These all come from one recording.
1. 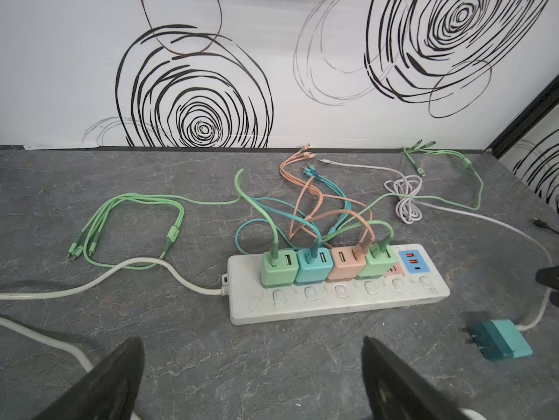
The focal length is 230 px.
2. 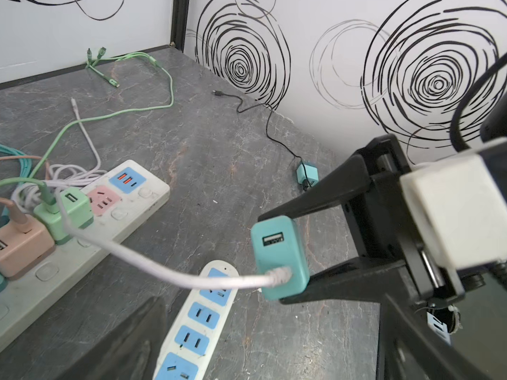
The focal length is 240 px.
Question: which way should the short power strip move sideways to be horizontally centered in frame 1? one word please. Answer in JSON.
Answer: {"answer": "left"}

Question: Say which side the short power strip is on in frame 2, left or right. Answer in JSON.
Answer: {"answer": "left"}

